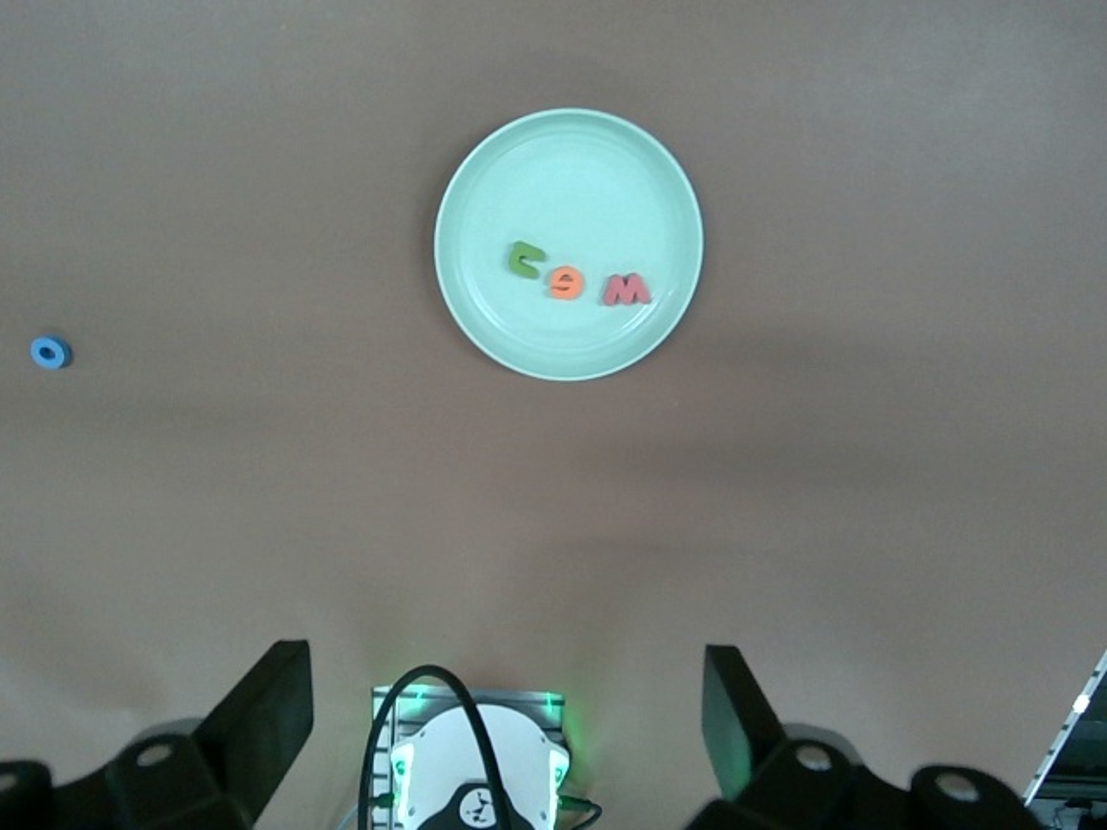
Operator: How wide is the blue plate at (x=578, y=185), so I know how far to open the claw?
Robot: 19.6 cm
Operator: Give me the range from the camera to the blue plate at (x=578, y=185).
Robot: 49.5 cm
